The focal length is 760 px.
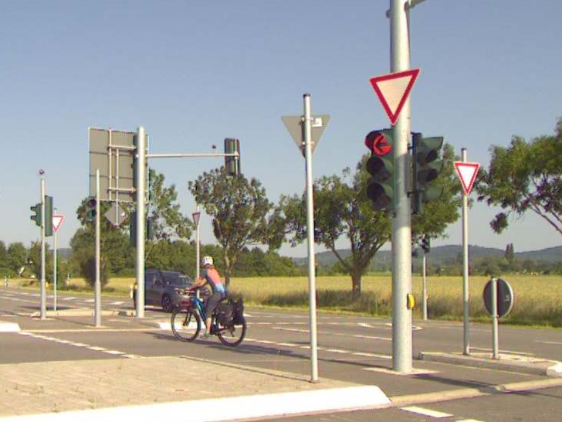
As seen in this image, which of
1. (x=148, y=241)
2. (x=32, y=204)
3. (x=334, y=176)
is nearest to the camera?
(x=32, y=204)

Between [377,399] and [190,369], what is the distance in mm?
2261

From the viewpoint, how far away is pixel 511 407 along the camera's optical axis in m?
8.40

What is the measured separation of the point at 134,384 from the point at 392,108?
5.94 meters

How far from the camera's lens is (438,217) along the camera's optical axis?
43.8 metres

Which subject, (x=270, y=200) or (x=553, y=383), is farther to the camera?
(x=270, y=200)

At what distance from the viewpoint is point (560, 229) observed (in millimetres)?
37828

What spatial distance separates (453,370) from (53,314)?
12.8m

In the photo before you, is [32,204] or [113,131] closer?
[32,204]

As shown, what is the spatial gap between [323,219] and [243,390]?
1673 inches

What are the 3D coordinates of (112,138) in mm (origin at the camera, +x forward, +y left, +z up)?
(24991, 5614, 2338)

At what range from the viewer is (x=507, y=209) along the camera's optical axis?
39.6m

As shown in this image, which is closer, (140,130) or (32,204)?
(32,204)

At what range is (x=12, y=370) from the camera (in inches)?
329

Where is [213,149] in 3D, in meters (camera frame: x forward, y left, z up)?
(27.34, 2.44, 2.10)

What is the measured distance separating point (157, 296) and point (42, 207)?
9.93m

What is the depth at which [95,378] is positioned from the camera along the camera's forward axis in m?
8.15

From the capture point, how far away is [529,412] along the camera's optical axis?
825 cm

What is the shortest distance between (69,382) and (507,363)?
713cm

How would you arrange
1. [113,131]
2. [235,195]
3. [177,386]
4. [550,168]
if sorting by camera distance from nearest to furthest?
[177,386]
[113,131]
[550,168]
[235,195]

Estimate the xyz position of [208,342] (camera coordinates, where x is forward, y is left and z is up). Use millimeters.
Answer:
(14535, 1402, -2411)

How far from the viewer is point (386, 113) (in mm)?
11811

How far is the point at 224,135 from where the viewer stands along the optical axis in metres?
27.9
